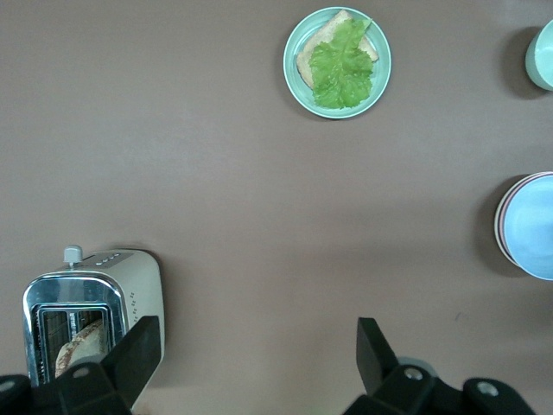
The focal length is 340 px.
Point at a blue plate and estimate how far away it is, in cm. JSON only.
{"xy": [529, 215], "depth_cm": 64.7}
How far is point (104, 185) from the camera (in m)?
0.641
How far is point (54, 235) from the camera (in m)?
0.648
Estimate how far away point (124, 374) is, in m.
0.120
